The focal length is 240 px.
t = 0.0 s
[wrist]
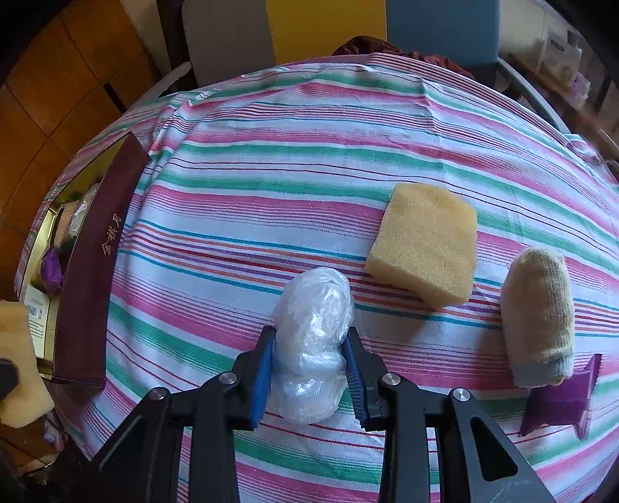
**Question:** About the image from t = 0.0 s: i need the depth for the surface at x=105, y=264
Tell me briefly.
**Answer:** 15.7 cm or so.

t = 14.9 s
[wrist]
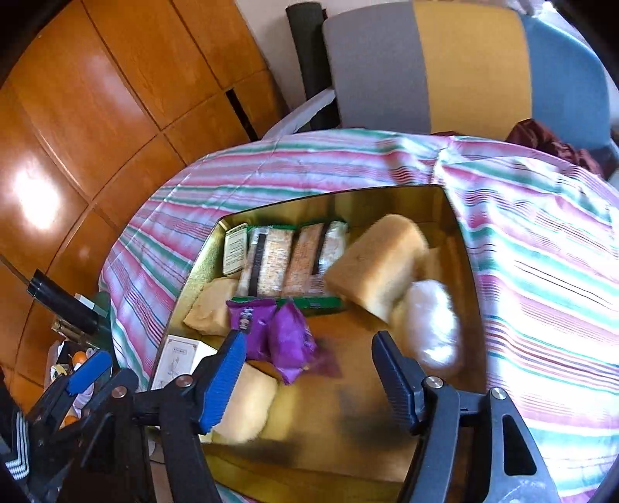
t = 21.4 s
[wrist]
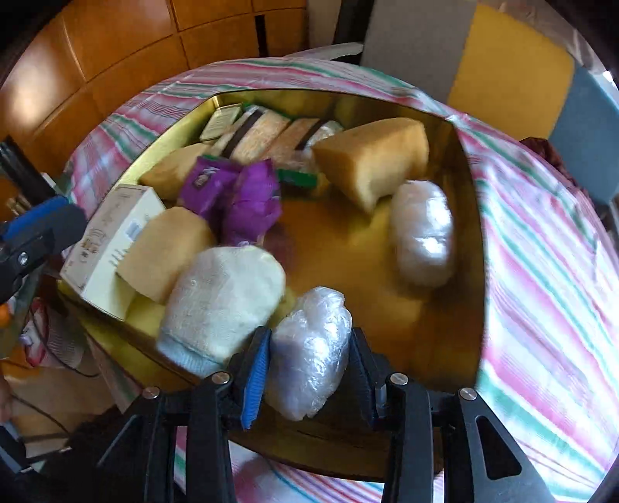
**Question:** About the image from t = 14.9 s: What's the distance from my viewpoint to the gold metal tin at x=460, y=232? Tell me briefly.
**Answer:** About 16.0 cm.

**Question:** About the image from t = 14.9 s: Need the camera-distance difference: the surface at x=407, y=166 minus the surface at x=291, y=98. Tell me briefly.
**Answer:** My estimate is -83.1 cm.

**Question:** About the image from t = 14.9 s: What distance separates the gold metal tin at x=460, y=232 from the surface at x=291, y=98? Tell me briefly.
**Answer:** Somewhere around 138.6 cm.

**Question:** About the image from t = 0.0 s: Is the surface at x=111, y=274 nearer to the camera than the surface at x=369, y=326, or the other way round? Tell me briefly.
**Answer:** The surface at x=369, y=326 is closer to the camera.

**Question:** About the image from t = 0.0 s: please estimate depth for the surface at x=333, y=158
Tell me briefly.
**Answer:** 18.1 cm or so.

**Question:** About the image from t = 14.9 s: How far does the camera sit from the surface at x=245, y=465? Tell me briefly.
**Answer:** It's about 15.9 cm away.

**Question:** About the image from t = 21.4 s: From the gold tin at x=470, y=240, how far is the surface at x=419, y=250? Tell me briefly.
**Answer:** My estimate is 3.7 cm.

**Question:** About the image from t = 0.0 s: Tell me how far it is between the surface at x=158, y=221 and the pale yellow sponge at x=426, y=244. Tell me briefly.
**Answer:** I'd say 20.3 cm.

